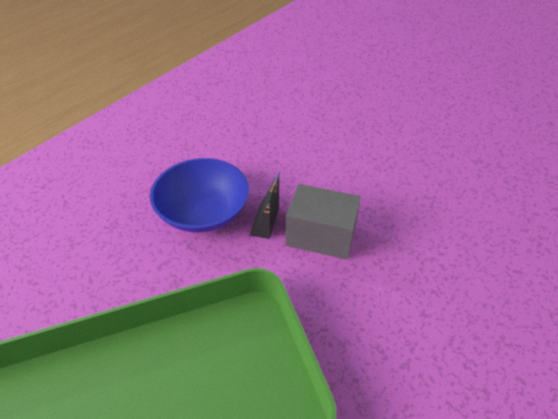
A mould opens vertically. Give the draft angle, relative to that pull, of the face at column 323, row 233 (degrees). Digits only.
0
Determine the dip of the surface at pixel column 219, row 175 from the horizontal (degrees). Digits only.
57
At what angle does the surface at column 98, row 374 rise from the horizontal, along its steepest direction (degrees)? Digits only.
0
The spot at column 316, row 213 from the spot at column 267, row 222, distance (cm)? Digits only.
4.6
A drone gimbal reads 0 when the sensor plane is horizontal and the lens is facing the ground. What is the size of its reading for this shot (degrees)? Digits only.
43
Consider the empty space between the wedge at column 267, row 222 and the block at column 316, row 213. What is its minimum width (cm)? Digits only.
1.6
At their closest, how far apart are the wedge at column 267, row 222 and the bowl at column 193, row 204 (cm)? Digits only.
1.5
